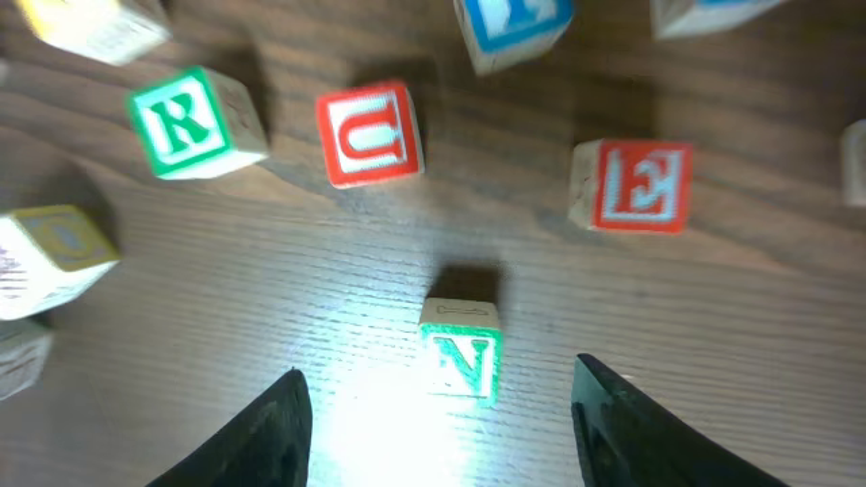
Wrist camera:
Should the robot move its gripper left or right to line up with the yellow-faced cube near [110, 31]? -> left
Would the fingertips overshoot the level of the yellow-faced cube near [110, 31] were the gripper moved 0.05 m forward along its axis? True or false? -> false
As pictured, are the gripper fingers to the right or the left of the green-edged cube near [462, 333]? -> left
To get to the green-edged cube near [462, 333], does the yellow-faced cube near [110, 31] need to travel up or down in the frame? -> down
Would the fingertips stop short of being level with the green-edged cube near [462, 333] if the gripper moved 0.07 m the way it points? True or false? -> false
